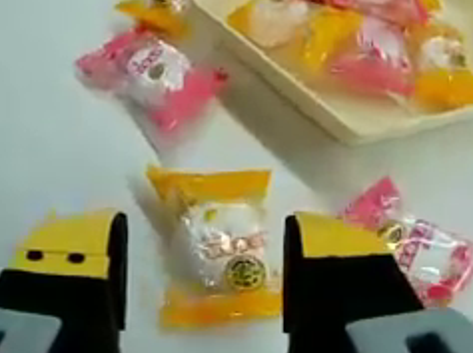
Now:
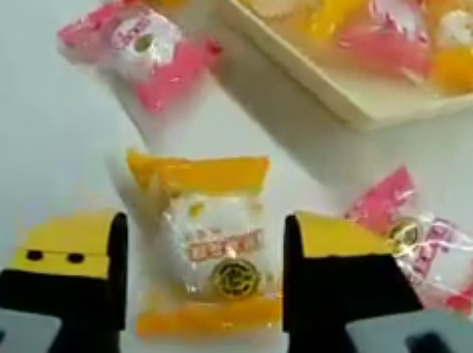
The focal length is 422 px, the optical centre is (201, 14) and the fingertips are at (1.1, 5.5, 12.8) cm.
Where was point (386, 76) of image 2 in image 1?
[371, 98]
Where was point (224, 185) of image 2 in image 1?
[233, 194]
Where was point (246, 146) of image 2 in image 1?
[250, 161]
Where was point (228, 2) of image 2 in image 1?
[230, 34]
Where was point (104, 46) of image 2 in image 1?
[120, 74]
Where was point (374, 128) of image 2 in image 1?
[361, 143]
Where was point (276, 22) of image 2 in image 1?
[273, 52]
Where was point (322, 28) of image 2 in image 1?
[315, 57]
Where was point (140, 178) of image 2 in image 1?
[160, 189]
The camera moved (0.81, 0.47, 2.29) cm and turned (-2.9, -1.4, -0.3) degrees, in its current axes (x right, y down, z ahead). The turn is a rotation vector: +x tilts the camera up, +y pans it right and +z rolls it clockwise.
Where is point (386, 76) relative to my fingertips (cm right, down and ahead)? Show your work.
Same point in image 1: (371, 98)
Lens distortion: too large to triangulate
Depth by eye ≈ 18.4 cm
Right of the camera ≈ 8.7 cm
Down from the camera ≈ 2.9 cm
Offset = (right, down, depth) - fingertips = (8.7, 2.9, 18.4) - (1.1, 5.5, 12.8) = (7.6, -2.6, 5.6) cm
Between the fingers? no
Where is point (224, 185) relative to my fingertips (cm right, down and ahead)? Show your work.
Same point in image 1: (233, 194)
Lens distortion: too large to triangulate
Depth by eye ≈ 13.4 cm
Right of the camera ≈ 0.8 cm
Down from the camera ≈ 5.8 cm
Offset = (right, down, depth) - fingertips = (0.8, 5.8, 13.4) - (1.1, 5.5, 12.8) = (-0.3, 0.3, 0.6) cm
Between the fingers? maybe
